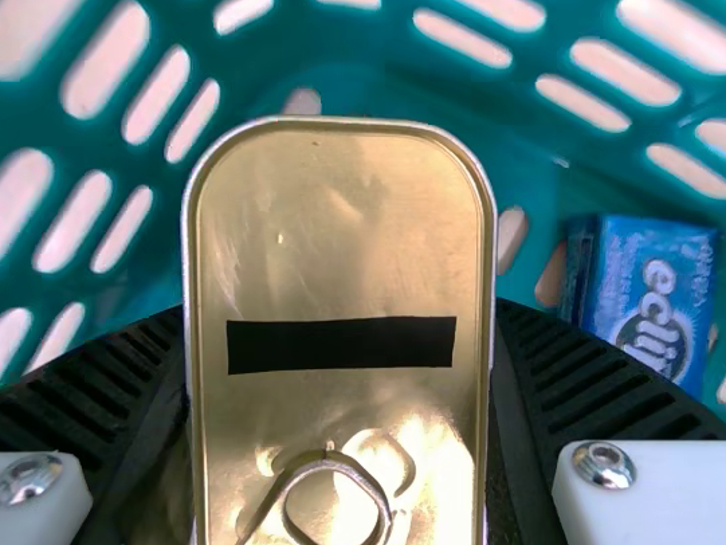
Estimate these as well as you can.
**the depth at the surface at (332, 155)?
[A] 177 mm
[B] 97 mm**
[B]

**what depth is the surface at (423, 6) at
[A] 116 mm
[B] 83 mm**
[A]

**In the actual world, the surface at (408, 94) is how far from the surface at (314, 365)?
[A] 89 mm
[B] 19 mm
[C] 9 mm
[D] 41 mm**
[A]

**what is distance of the surface at (711, 30) to the camera
[A] 162 mm
[B] 88 mm
[C] 47 mm
[D] 300 mm**
[B]

**camera to the surface at (314, 365) distance pls
[A] 51 mm
[B] 99 mm**
[B]

**What distance separates the surface at (408, 94) from the camera?
[A] 151 mm
[B] 75 mm**
[A]

**Estimate how far from the lens the surface at (607, 388) is.
[A] 9 mm
[B] 19 mm
[C] 41 mm
[D] 89 mm**
[D]

